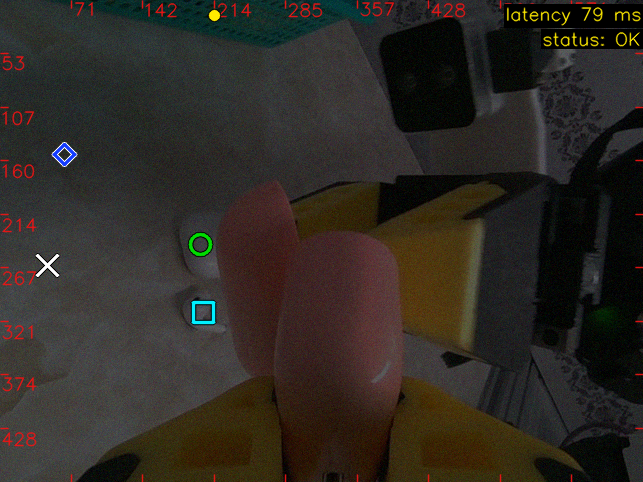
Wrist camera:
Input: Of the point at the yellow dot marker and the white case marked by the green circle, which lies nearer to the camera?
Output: The white case marked by the green circle
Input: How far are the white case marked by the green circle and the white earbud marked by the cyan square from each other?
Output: 0.042 m
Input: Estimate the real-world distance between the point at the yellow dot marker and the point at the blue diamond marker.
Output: 0.171 m
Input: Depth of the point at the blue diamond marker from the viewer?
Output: 0.259 m
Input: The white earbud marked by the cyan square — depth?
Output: 0.278 m
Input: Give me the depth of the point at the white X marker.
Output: 0.231 m
